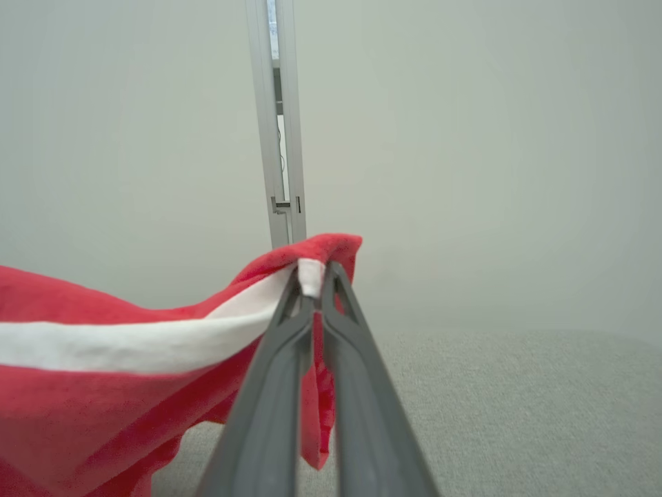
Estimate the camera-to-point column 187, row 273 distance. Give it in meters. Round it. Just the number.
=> 0.77
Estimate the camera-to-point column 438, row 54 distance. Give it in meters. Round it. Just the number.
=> 0.60
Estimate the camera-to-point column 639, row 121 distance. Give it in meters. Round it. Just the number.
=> 0.61
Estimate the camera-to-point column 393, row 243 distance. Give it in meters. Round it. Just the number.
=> 0.72
